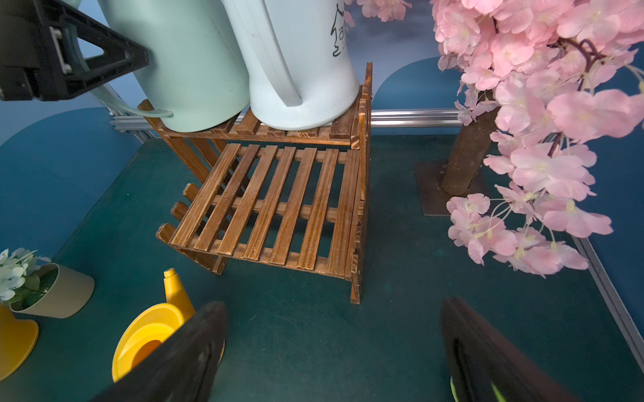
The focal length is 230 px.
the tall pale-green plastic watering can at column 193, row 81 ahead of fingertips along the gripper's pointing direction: 21.6 cm.
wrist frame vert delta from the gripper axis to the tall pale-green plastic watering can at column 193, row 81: Up 7.7 cm.
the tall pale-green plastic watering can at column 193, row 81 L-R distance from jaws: Left 15.2 cm.
